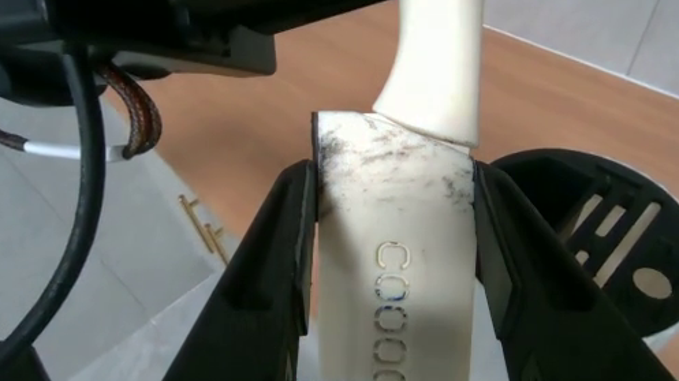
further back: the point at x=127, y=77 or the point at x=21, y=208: The point at x=21, y=208.
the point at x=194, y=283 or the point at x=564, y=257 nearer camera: The point at x=564, y=257.
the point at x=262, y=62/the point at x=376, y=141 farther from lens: The point at x=262, y=62.
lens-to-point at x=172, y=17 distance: 0.13 m.
